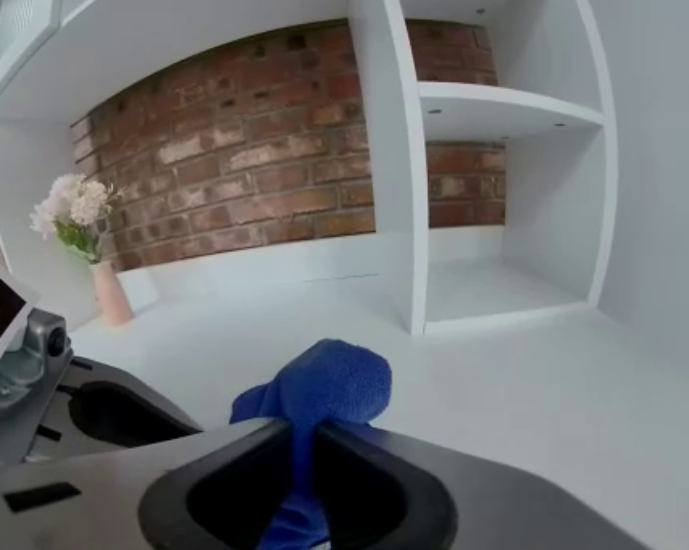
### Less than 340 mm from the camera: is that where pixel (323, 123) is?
no

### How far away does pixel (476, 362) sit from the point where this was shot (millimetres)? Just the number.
222

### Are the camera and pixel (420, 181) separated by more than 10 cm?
yes

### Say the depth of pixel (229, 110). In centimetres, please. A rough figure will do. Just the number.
45

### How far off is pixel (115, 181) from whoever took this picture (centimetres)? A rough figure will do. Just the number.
46

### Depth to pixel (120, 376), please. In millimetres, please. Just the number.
117

